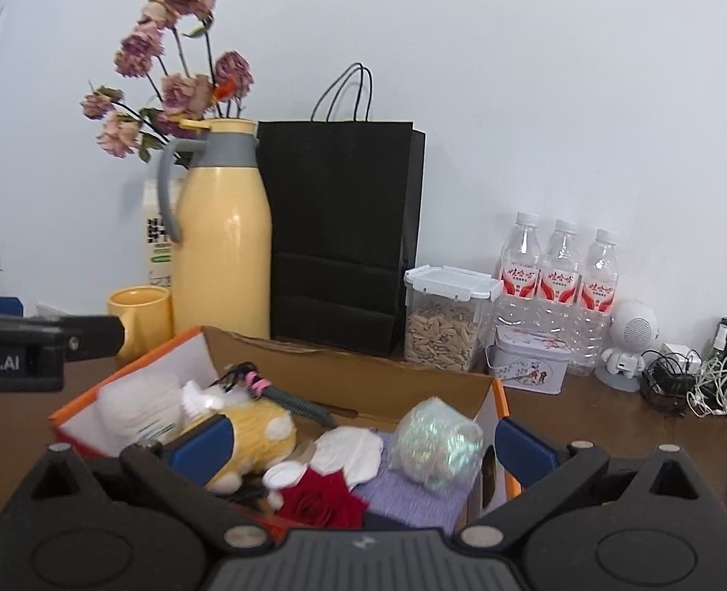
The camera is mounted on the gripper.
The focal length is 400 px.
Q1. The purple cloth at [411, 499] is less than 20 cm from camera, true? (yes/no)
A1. No.

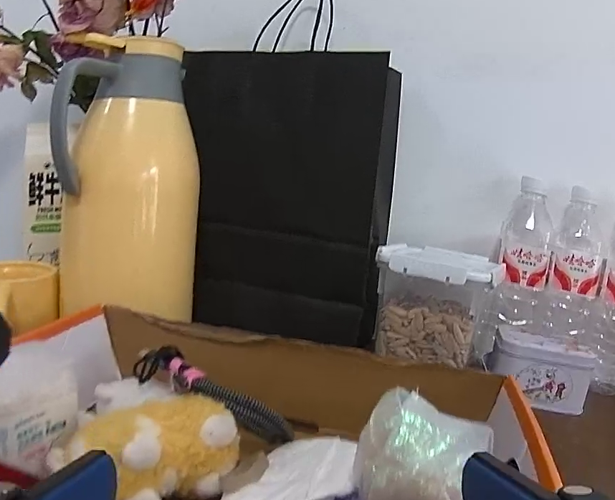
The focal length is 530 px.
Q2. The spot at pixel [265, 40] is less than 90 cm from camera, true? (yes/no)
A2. Yes.

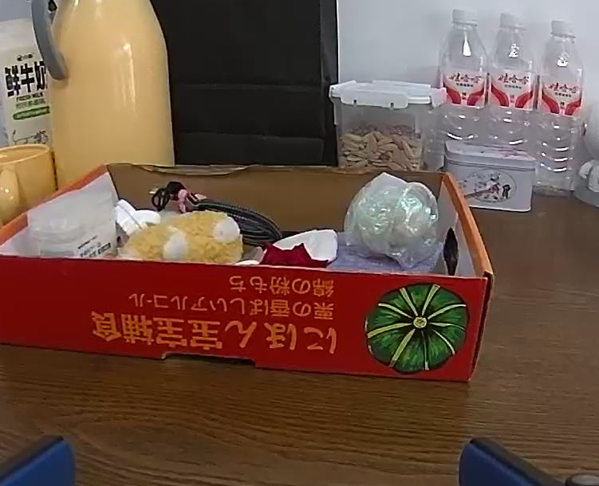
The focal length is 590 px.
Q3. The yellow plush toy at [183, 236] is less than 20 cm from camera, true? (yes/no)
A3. No.

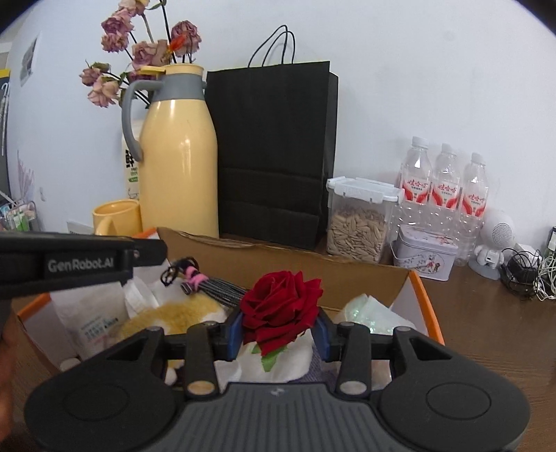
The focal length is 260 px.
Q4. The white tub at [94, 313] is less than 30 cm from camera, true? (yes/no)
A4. Yes.

